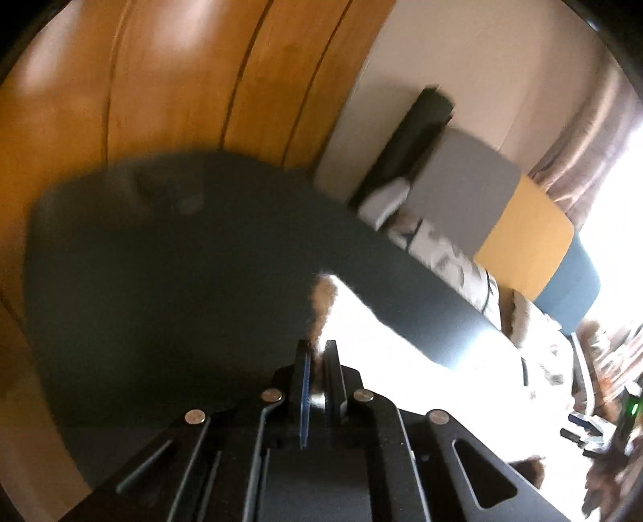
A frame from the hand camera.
sensor-to-pixel (263, 237) distance: 32.6 cm
pixel (414, 278) range from camera: 39.3 cm
pixel (522, 274) to pixel (287, 262) depth separation: 48.5 cm
pixel (195, 214) vs pixel (401, 259) closest: pixel (195, 214)
pixel (339, 264) depth estimate: 34.3 cm
pixel (339, 264) to pixel (263, 237) straight line: 11.2 cm
